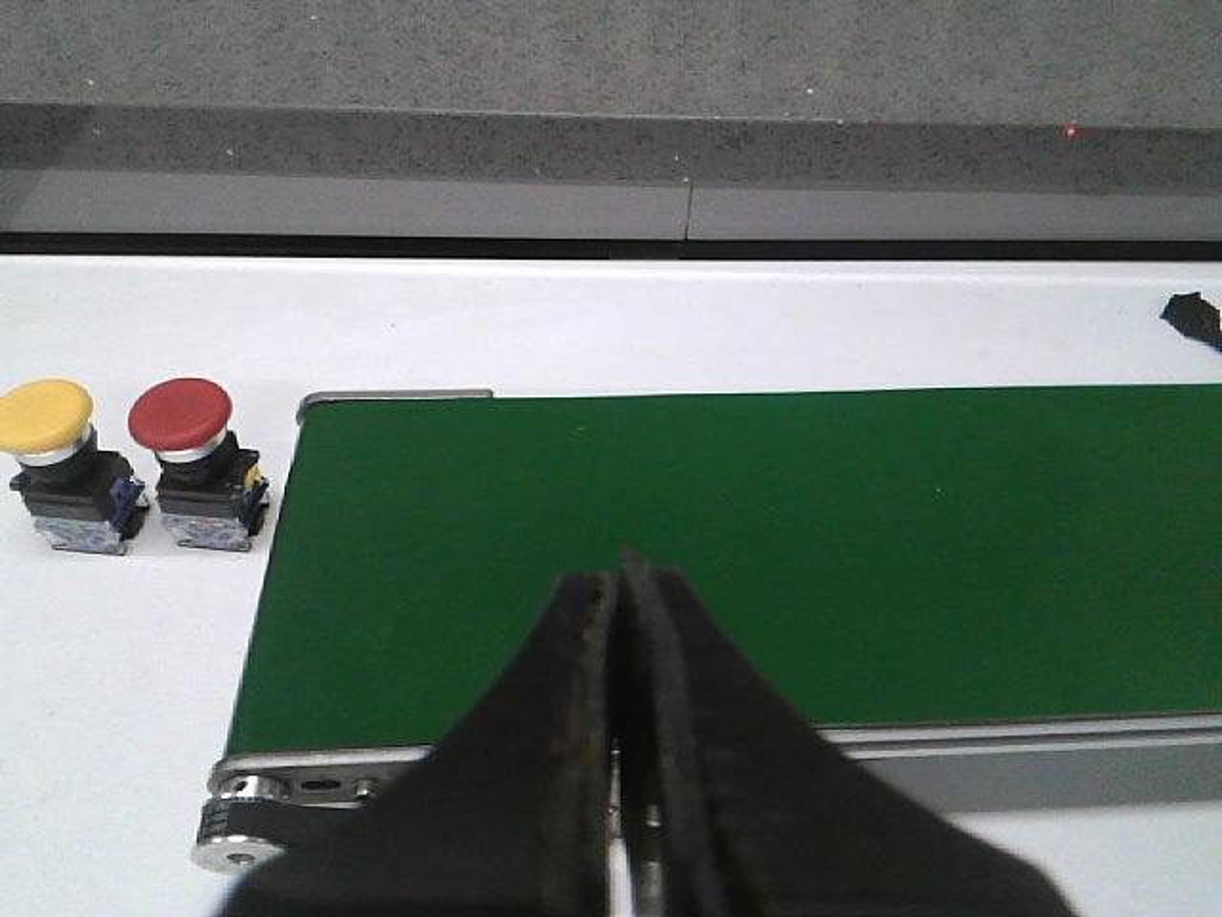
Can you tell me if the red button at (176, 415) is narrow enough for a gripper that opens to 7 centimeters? yep
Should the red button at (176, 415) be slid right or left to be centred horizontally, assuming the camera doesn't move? right
